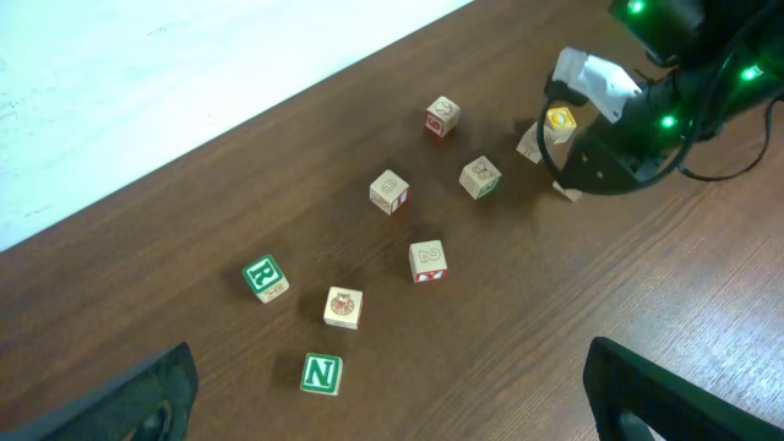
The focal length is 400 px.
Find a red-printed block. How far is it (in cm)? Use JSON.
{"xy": [428, 260], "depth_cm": 38.5}
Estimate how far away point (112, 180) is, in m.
0.427
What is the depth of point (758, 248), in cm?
43.9
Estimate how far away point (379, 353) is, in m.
0.373
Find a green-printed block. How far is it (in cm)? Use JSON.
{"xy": [480, 174], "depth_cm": 43.1}
